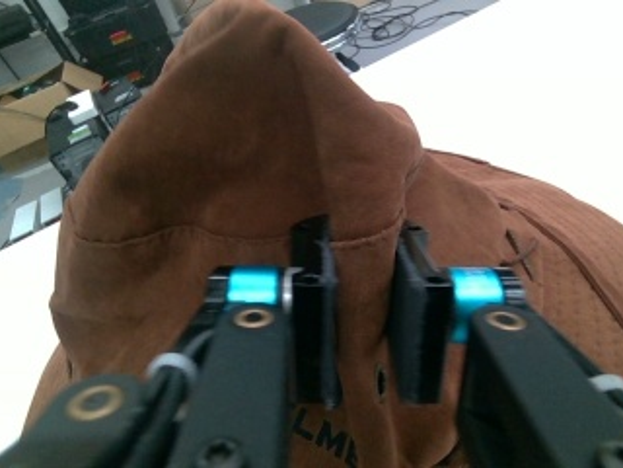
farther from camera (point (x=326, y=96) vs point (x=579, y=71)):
point (x=579, y=71)
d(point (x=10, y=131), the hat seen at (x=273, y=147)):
96.6 in
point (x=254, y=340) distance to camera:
2.6 in
